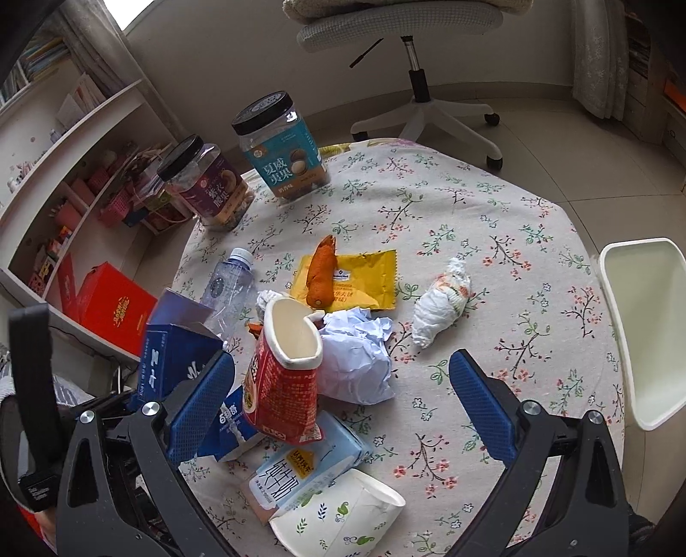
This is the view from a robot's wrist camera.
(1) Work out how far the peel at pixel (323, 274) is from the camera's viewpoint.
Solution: From the viewpoint of this photo, the peel at pixel (323, 274) is 27.8 centimeters away.
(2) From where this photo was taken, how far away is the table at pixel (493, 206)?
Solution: The table at pixel (493, 206) has a depth from the camera of 27.3 centimeters.
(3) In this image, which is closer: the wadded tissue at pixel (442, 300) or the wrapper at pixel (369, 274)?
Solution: Of the wadded tissue at pixel (442, 300) and the wrapper at pixel (369, 274), the camera is closer to the wadded tissue.
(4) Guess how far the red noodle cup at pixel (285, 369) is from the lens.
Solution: The red noodle cup at pixel (285, 369) has a depth from the camera of 13.0 centimeters.
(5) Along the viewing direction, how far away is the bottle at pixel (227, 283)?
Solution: The bottle at pixel (227, 283) sits 30.7 centimeters from the camera.
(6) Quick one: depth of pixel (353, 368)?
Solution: The distance from the camera to pixel (353, 368) is 17.5 centimeters.
